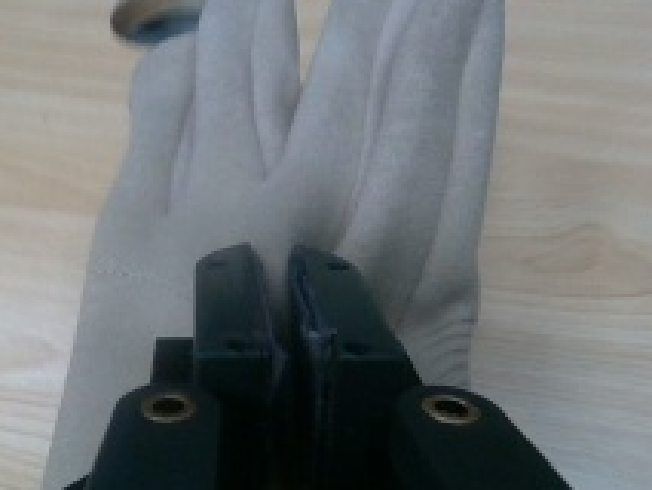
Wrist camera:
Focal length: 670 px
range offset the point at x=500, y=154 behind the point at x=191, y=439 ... 0.165 metres.
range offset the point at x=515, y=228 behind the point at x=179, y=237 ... 0.089 metres.
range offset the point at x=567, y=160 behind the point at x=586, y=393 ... 0.048 metres.
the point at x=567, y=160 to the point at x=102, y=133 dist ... 0.159 metres.
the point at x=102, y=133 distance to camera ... 0.240 metres.
